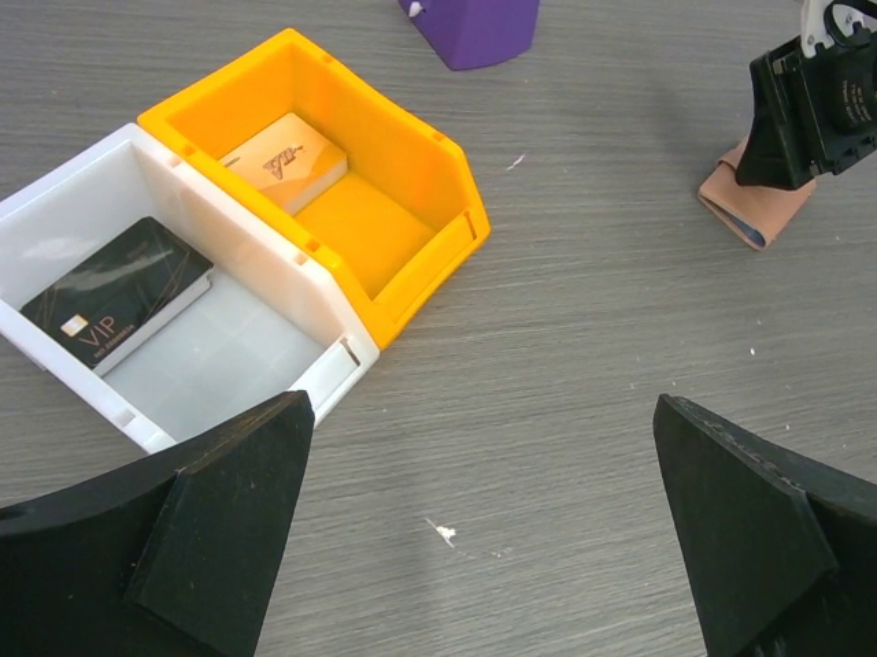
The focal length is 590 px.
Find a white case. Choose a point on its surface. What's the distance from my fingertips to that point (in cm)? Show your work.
Where the fingertips would meet: pixel (479, 403), depth ~ 14.9 cm
White case: pixel (272, 336), depth ~ 37.1 cm
Forward = object depth - fingertip depth = 37.1 - 14.9 = 22.2 cm
Right of the fingertips ~ -13.5 cm
Down from the fingertips ~ -1.5 cm
Distance = sqrt(forward**2 + right**2 + down**2) = sqrt(22.2**2 + (-13.5)**2 + (-1.5)**2) = 26.0 cm
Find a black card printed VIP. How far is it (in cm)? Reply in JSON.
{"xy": [110, 294], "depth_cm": 33.6}
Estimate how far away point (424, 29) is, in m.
0.51
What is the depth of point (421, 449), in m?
0.36
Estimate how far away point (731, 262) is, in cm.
49.5
